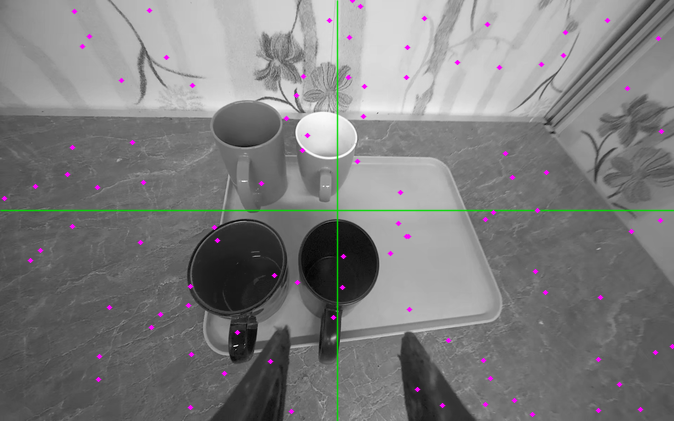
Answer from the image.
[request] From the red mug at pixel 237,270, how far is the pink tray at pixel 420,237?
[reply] 0.263 m.
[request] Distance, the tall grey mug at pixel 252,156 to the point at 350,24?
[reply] 0.295 m.
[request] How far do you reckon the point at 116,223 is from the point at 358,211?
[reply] 0.333 m.
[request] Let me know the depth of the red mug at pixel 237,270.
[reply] 0.293 m.
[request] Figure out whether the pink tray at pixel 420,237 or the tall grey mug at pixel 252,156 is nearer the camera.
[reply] The tall grey mug.
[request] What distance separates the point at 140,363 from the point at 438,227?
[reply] 0.408 m.
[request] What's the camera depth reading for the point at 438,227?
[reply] 0.378 m.
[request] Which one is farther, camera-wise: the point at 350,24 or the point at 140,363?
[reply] The point at 350,24.
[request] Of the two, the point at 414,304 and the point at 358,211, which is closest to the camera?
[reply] The point at 414,304.
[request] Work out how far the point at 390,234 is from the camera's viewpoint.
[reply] 0.361 m.
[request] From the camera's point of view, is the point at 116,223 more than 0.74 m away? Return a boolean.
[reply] False
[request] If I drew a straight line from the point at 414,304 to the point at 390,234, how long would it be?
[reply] 0.096 m.
